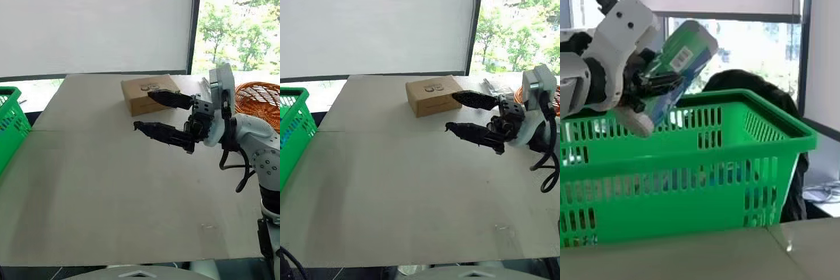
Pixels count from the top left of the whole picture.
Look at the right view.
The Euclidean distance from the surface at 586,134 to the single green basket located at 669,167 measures 11 inches.
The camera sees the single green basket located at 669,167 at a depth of 21 inches.
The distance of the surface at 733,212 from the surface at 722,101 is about 11 inches.
